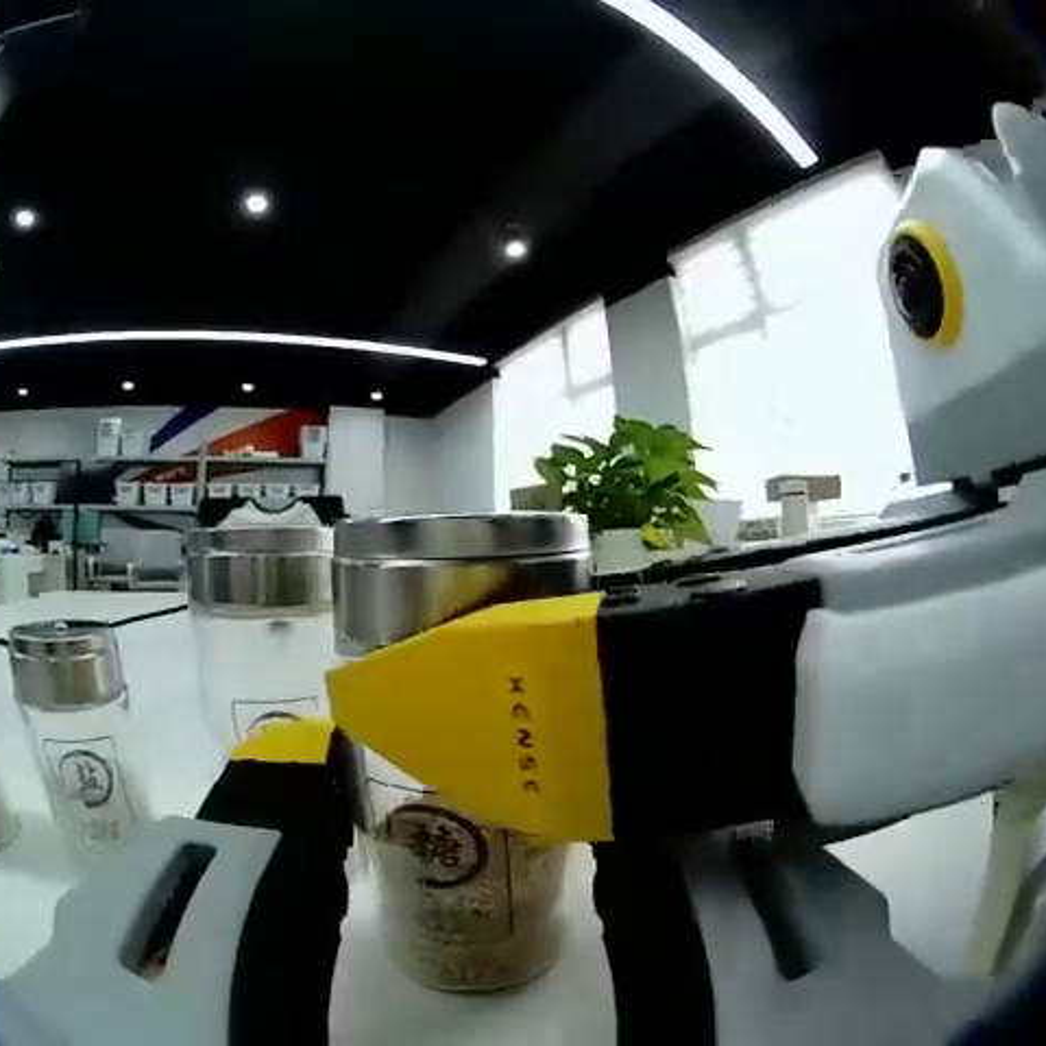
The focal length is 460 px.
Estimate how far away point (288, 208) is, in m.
2.275
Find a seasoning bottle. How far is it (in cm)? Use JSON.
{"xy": [469, 888], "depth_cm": 7.2}
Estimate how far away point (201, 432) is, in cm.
461.6
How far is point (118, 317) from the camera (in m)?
2.996
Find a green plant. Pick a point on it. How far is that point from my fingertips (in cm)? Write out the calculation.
Where the fingertips would meet: at (462, 694), depth ~ 12.4 cm
Green plant: at (639, 478), depth ~ 82.8 cm
Forward = object depth - fingertip depth = 82.8 - 12.4 = 70.4 cm
Right of the fingertips ~ 32.1 cm
Down from the fingertips ~ -12.6 cm
Straight-line distance = sqrt(forward**2 + right**2 + down**2) = sqrt(70.4**2 + 32.1**2 + (-12.6)**2) = 78.4 cm
